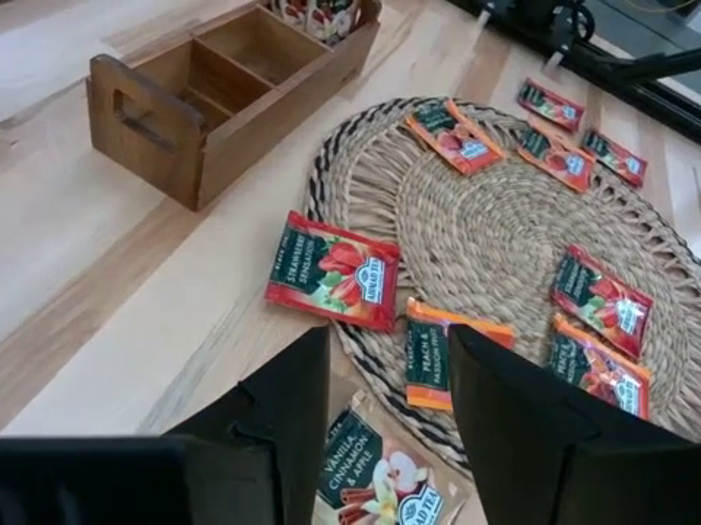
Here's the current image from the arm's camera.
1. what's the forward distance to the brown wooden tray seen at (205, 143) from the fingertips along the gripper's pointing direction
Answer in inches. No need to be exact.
6
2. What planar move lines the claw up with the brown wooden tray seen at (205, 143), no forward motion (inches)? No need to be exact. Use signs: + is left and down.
3, -1
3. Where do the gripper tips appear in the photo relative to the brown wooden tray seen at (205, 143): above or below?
below
